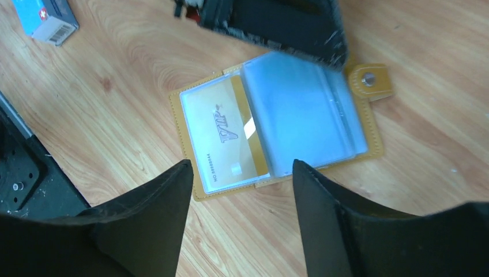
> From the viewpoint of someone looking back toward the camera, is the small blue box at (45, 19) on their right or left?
right
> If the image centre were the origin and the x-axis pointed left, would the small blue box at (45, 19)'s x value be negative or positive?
positive
